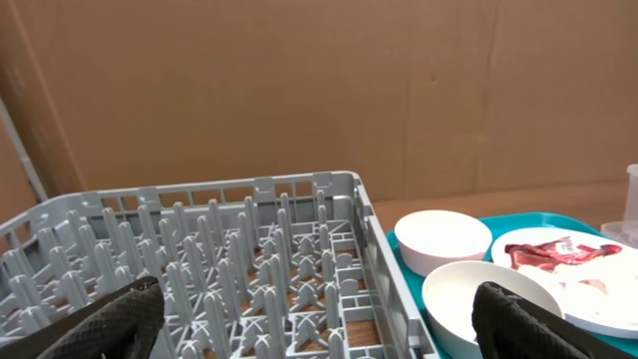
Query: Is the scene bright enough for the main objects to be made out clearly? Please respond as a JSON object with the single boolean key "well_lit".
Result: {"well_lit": true}
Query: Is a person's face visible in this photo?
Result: No, it is not.
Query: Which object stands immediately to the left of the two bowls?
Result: The grey dish rack.
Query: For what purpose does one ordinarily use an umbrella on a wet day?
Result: One ordinarily uses an umbrella to keep the rain off.
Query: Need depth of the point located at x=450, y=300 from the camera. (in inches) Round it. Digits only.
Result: 14
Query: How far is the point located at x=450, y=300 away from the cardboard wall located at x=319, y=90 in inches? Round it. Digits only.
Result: 15
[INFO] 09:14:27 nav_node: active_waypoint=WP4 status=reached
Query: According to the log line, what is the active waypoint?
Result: The active waypoint is WP4.
